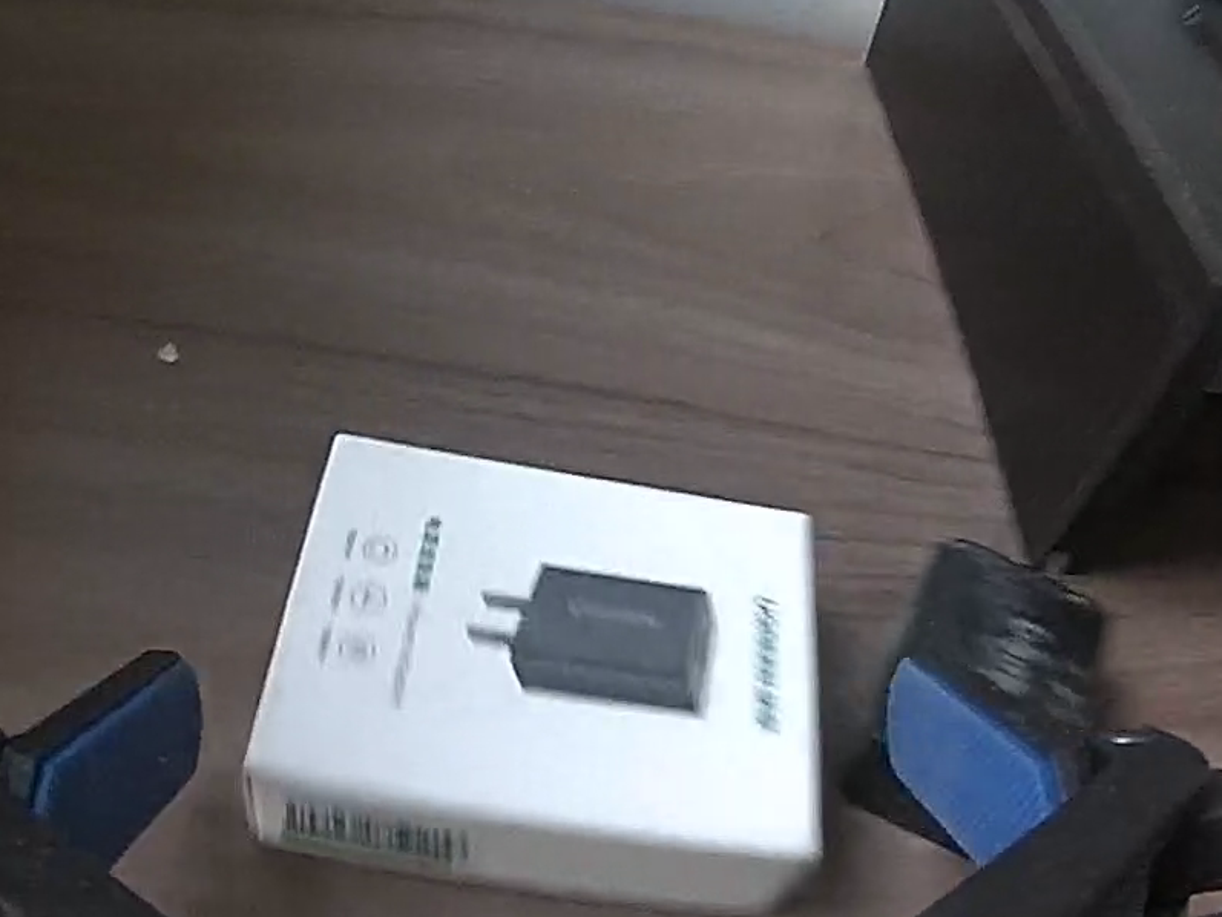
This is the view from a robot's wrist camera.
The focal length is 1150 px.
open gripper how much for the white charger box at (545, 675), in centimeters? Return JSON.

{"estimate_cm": 7.5}

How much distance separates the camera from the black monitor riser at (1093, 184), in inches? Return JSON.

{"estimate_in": 7.7}

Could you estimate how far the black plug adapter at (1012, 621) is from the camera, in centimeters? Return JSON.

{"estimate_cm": 17.4}

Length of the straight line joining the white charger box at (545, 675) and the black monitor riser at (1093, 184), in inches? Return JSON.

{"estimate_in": 5.3}

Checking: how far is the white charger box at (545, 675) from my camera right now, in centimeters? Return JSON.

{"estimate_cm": 15.2}

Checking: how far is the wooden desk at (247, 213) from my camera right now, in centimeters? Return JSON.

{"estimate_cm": 25.0}

